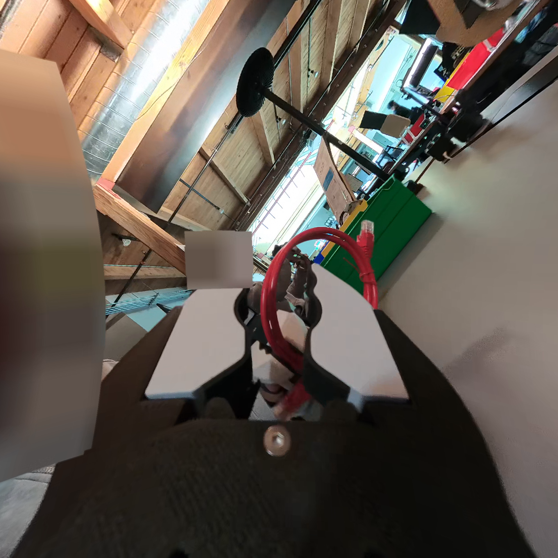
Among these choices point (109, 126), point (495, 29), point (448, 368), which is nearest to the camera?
point (448, 368)

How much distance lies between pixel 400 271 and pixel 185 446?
0.409 metres

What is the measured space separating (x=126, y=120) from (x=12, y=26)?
32.77 inches

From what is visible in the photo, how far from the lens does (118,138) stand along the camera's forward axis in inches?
72.26

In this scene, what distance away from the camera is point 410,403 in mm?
62

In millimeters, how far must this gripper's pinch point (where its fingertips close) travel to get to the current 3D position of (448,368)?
153

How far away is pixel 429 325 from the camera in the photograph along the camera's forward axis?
23.1cm

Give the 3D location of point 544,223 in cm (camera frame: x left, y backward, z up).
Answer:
(-21.2, -18.7, 4.4)

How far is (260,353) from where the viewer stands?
20.8cm

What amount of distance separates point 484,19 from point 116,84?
7.592ft

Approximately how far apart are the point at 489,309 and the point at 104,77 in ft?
10.471

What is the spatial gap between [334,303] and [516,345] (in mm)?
135

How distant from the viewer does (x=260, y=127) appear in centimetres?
468.8

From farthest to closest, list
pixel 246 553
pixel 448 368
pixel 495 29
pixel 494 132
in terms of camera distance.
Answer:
pixel 494 132
pixel 495 29
pixel 448 368
pixel 246 553

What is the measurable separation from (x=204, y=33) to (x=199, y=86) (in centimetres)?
42.7

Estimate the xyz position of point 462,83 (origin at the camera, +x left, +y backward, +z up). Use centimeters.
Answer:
(-133.0, -169.9, 141.6)

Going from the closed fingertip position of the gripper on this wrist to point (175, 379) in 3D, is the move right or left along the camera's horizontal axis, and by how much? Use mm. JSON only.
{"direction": "left", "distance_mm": 29}

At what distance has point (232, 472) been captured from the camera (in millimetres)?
46

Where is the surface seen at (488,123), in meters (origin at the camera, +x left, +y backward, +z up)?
(-0.447, -0.499, 0.332)

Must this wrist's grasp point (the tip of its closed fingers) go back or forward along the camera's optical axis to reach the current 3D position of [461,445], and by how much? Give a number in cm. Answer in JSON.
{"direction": "back", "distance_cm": 9.2}

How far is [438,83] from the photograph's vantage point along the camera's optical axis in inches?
104.09

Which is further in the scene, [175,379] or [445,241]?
[445,241]

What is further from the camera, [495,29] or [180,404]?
[495,29]

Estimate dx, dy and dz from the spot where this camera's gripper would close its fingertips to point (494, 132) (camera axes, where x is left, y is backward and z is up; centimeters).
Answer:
(-39.6, -28.3, 26.2)

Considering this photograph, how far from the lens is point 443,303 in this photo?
0.773 feet

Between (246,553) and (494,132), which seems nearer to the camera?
(246,553)

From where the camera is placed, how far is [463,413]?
60 millimetres
